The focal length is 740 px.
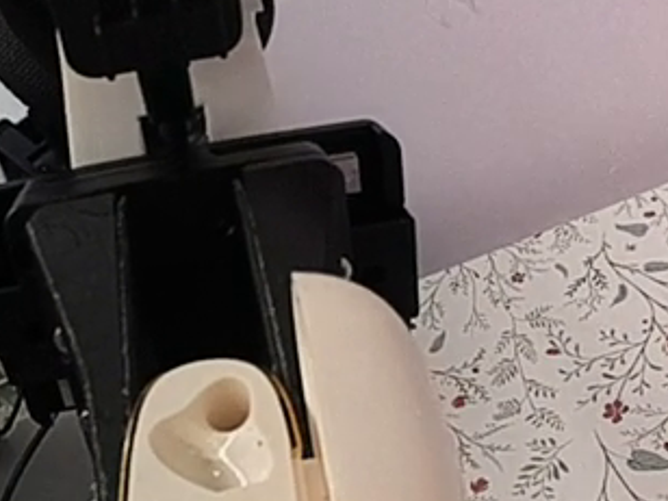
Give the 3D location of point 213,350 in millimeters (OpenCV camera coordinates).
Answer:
(-27, 23, 166)

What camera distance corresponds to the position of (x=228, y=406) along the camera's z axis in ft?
0.321

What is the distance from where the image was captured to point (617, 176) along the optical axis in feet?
2.354

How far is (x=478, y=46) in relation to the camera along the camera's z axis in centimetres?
64.6

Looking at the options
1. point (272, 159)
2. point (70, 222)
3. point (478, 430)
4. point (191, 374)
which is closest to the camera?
point (191, 374)

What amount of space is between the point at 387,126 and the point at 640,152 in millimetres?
265

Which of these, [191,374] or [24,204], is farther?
[24,204]

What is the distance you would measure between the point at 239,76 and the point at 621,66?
0.595 metres

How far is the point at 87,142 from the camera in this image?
0.166m

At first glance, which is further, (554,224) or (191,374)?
(554,224)

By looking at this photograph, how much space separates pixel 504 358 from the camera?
550 mm

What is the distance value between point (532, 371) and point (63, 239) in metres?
0.449

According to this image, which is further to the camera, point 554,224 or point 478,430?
point 554,224

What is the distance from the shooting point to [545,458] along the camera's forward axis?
1.495 ft

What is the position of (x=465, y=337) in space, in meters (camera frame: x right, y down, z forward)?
(0.106, 0.068, 0.586)

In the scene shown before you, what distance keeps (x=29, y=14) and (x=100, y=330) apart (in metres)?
0.133

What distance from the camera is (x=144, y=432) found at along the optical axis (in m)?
0.090

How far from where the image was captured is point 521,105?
676mm

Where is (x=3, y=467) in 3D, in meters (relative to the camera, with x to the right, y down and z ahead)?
(-0.323, 0.214, 0.656)

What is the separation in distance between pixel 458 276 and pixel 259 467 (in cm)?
58.5

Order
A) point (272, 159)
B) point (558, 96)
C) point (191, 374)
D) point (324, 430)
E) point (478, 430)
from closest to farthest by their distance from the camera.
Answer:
point (324, 430) < point (191, 374) < point (272, 159) < point (478, 430) < point (558, 96)

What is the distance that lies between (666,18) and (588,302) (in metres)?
0.299

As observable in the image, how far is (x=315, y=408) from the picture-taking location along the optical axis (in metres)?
0.081
